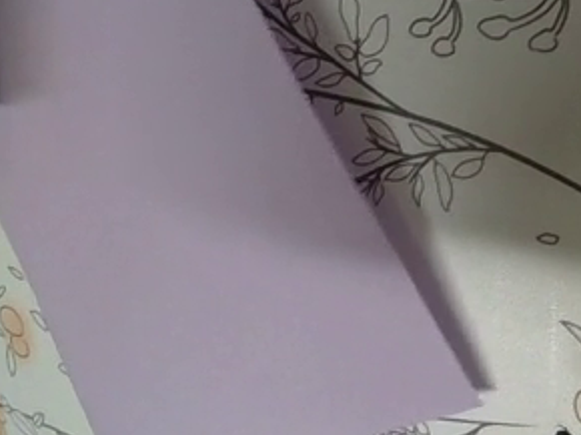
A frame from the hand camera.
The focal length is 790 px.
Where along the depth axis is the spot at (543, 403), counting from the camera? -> approximately 112 mm
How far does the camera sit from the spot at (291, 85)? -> approximately 122 mm
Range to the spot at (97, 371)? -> approximately 178 mm
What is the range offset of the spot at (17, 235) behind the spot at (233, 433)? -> approximately 24 mm
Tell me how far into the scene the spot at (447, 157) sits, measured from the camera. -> approximately 110 mm
